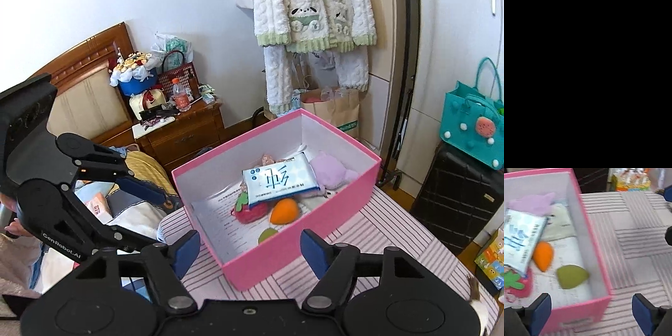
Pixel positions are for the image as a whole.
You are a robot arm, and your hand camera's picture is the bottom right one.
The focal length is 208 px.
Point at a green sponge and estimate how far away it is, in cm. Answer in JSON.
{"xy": [572, 276], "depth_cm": 32.8}
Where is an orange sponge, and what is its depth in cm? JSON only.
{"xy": [544, 256], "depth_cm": 34.4}
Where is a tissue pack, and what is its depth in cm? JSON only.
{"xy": [516, 243], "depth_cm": 32.5}
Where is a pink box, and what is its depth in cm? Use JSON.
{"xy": [598, 256], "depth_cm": 27.4}
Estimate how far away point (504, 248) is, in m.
0.313
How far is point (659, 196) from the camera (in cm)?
52.9
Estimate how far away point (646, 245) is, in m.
0.420
